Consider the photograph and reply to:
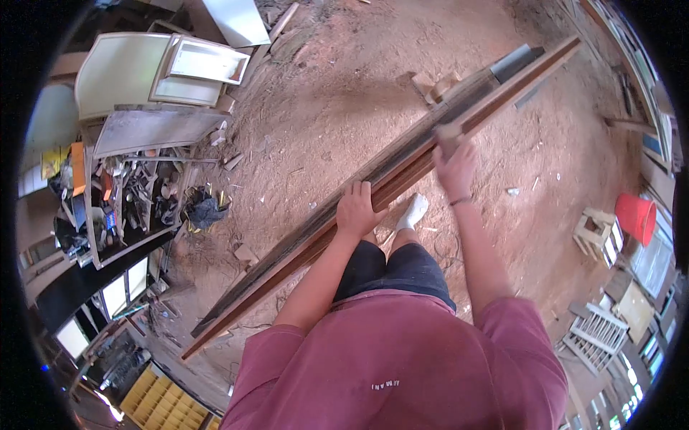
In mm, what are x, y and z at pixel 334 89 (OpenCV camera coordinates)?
(-113, -792, 1145)

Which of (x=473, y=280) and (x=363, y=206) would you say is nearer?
(x=473, y=280)

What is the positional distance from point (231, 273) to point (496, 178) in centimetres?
210.8

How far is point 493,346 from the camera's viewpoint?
0.721 ft

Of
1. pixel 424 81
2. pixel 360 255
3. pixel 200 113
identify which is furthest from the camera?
pixel 424 81

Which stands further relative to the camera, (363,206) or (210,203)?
(210,203)

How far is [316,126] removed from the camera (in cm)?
123.3

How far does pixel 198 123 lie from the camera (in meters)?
0.917

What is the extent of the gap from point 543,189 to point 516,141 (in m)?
0.436

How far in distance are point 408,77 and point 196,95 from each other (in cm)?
138.2

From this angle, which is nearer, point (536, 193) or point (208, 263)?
point (536, 193)

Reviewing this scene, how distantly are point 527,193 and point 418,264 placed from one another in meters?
1.217

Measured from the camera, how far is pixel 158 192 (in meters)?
1.181

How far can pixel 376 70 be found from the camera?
107.2 centimetres

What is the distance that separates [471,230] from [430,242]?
3.250 ft

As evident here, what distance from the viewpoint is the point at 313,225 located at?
63.5 centimetres

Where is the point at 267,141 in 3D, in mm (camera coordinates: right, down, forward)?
(-549, -512, 1270)

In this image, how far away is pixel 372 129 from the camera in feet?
3.943

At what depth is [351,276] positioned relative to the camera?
0.609 meters

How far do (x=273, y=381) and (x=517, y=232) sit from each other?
1687 millimetres

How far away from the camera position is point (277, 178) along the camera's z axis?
1.353m

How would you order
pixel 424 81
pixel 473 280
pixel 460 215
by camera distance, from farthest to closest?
1. pixel 424 81
2. pixel 460 215
3. pixel 473 280

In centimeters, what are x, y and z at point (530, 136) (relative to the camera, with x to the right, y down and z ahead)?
(123.8, -59.5, 107.8)
